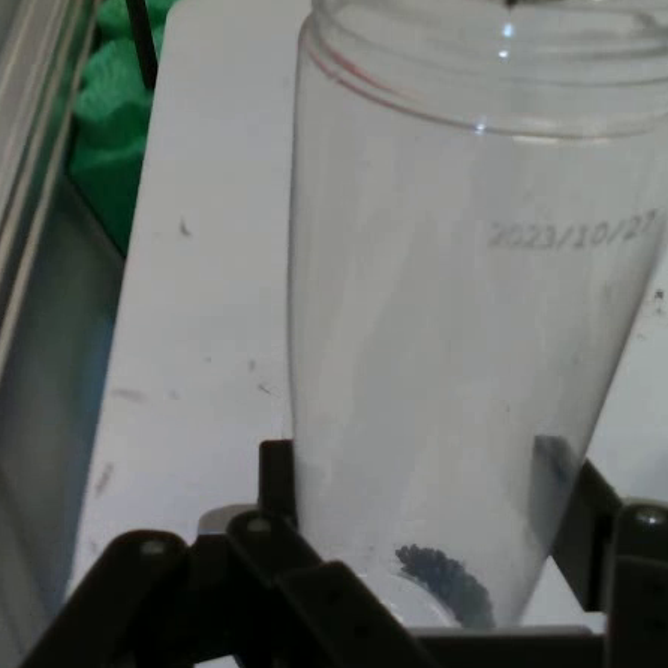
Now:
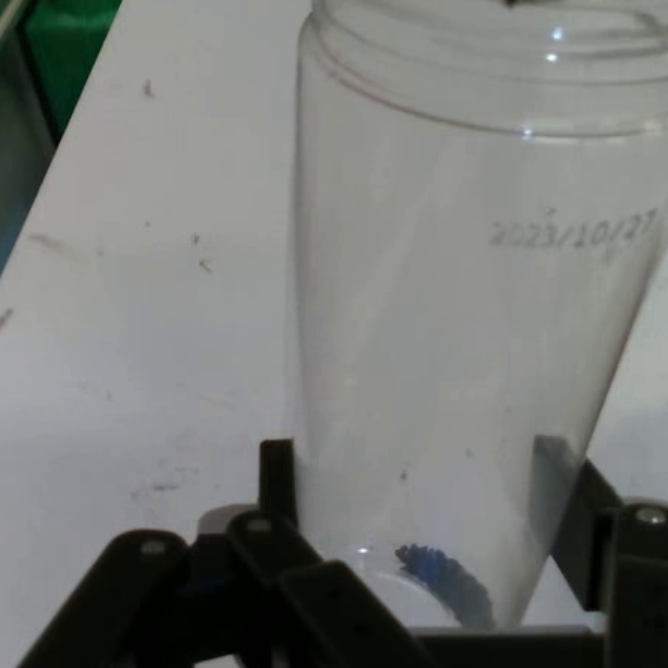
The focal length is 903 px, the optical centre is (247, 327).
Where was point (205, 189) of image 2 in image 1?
[250, 314]
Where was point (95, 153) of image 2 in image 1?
[151, 301]
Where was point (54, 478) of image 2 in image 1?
hidden
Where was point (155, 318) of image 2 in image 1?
[230, 447]
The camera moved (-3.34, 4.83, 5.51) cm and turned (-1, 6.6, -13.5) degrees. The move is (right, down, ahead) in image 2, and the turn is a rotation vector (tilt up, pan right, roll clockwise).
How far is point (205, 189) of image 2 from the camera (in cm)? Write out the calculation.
In image 1: (250, 314)
Lens distortion: small
Corrected for the turn = (250, 314) rotated by (1, -6.6, 13.5) degrees = (151, 287)
Parallax in y = 287 - 189 = 98 px
Pixels from centre = 287 - 327 = -40 px
Depth = (focal length × move down - pixels from centre × move ahead) / parallax = (903 × 4.83 - (-40) × 5.51) / 98 = (4361.49 - (-220.4)) / 98 = 4581.89 / 98 = 46.8 cm
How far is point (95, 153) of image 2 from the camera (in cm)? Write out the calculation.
In image 1: (151, 301)
Lens distortion: small
Corrected for the turn = (151, 301) rotated by (1, -6.6, 13.5) degrees = (56, 250)
Parallax in y = 250 - 153 = 97 px
Pixels from centre = 250 - 327 = -77 px
Depth = (focal length × move down - pixels from centre × move ahead) / parallax = (903 × 4.83 - (-77) × 5.51) / 97 = (4361.49 - (-424.27)) / 97 = 4785.76 / 97 = 49.3 cm
